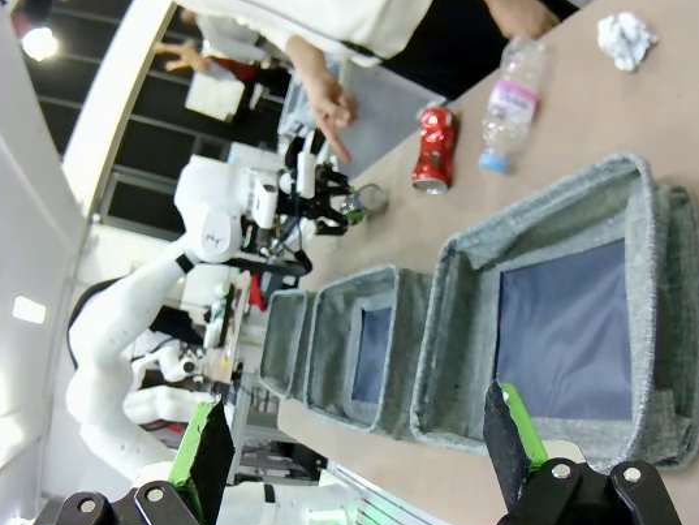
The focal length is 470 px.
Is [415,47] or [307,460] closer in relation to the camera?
[415,47]

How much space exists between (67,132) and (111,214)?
102.3cm

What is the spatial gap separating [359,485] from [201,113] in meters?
4.735

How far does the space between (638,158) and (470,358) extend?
0.980ft

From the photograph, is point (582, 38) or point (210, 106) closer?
point (582, 38)

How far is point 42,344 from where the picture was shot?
401.7cm

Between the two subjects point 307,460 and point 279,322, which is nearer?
point 279,322

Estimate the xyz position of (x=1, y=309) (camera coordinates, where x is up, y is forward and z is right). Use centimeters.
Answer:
(-33.6, 297.2, -267.4)

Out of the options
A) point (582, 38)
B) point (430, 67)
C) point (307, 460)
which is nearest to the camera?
point (582, 38)

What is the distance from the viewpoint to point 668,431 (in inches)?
9.86

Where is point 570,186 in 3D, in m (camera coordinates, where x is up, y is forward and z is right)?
(0.062, 0.354, 0.178)

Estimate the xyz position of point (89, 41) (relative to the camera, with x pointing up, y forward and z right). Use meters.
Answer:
(2.394, 4.176, -2.756)

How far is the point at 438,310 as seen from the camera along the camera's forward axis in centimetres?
51.0

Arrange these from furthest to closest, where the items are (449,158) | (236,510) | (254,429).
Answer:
1. (254,429)
2. (236,510)
3. (449,158)

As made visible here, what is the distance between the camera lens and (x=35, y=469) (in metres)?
3.938

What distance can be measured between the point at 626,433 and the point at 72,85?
5.344 m

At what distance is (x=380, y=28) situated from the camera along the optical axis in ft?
2.450

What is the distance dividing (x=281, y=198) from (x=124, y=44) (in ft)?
15.568

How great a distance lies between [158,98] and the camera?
15.376 feet

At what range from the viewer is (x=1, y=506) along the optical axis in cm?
297.1

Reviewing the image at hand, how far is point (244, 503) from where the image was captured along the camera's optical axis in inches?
36.40

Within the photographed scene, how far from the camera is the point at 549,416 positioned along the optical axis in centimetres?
39.9

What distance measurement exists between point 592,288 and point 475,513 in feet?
0.884
